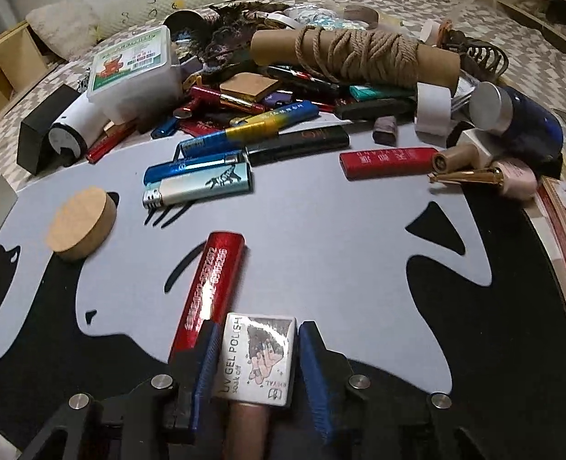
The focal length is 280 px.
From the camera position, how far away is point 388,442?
4.9 centimetres

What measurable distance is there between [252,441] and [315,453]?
32mm

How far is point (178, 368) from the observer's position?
0.080 m

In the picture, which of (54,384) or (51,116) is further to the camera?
(51,116)

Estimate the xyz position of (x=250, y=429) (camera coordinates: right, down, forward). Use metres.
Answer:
(-0.011, 0.076, 0.087)

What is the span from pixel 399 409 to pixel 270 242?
0.118 meters

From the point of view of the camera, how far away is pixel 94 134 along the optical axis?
0.922ft

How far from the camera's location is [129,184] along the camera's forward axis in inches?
8.57

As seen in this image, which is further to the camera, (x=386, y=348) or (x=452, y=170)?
(x=452, y=170)

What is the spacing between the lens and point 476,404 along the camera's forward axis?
3.67 inches

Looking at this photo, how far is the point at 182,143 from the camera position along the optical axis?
20.8 cm

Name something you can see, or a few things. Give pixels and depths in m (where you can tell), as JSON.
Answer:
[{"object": "grey-and-black cat mat", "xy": [325, 235], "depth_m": 0.163}, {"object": "UV gel polish bottle", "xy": [258, 361], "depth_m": 0.098}, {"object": "rope-wrapped cardboard tube", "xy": [356, 58]}, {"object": "red lighter", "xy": [210, 290], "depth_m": 0.136}, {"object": "clear plastic box", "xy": [133, 69]}]

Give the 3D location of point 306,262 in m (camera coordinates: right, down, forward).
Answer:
(0.013, 0.018, 0.153)

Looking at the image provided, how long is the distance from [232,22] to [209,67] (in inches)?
2.77

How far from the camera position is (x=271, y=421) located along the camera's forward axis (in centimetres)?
10.4

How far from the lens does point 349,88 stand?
0.233 m

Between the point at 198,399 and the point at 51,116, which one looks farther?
the point at 51,116

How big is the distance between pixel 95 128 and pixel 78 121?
28mm
